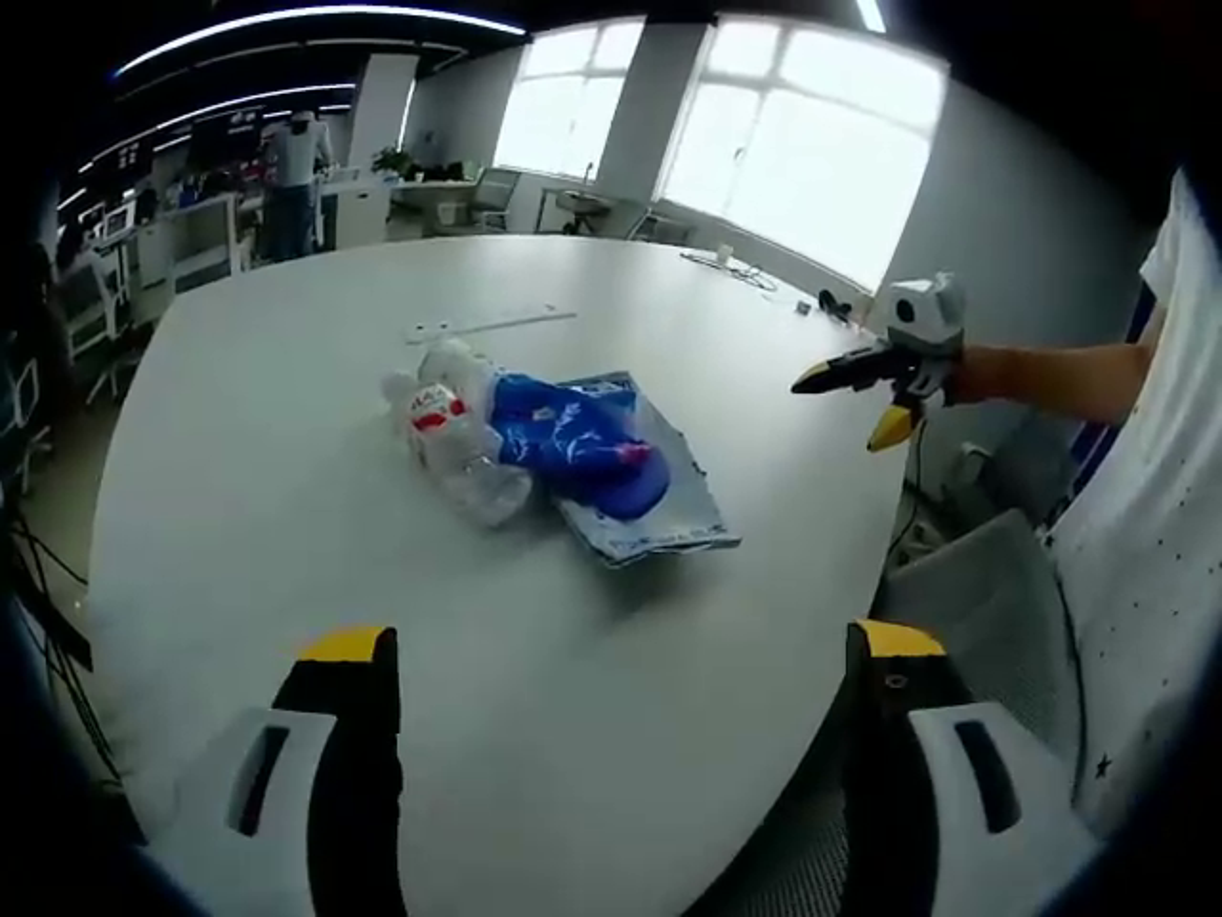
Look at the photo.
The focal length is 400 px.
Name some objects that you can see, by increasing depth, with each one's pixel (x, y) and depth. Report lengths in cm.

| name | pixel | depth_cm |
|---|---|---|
| clear plastic bottle | [451, 442] | 26.3 |
| blue plastic bag | [581, 446] | 28.2 |
| black cable | [755, 276] | 160.1 |
| office chair | [652, 226] | 222.6 |
| green potted plant | [394, 161] | 229.6 |
| office chair | [493, 190] | 255.4 |

